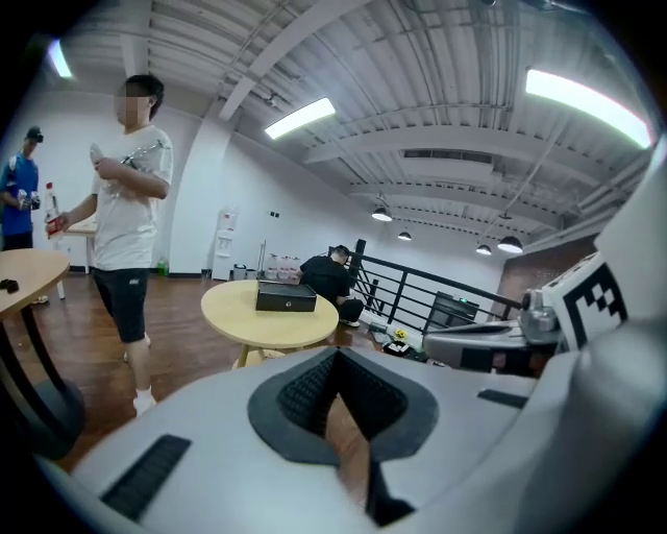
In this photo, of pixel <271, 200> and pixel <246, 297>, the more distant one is pixel <271, 200>.
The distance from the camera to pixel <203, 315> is 41 cm.
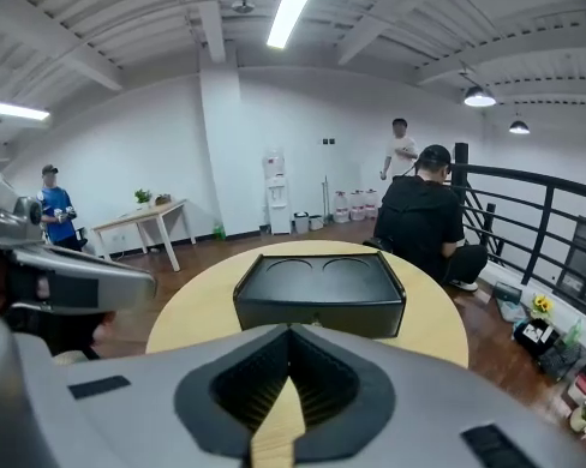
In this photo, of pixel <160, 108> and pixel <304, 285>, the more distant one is pixel <160, 108>.
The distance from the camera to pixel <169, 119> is 206 cm.
